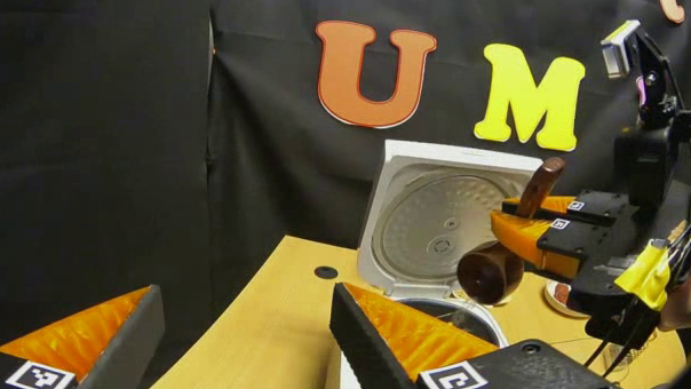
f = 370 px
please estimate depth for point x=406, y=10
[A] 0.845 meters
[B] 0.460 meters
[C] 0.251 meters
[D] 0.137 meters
[A]
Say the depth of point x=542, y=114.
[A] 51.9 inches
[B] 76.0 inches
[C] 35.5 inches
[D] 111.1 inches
[C]
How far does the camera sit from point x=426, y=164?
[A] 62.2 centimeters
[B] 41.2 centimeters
[B]
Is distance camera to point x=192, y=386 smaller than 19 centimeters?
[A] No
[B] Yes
[A]
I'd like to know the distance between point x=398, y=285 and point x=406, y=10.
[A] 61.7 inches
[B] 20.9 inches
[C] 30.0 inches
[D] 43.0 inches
[C]
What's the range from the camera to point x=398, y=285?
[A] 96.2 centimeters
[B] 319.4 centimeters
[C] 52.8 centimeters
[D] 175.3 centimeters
[C]
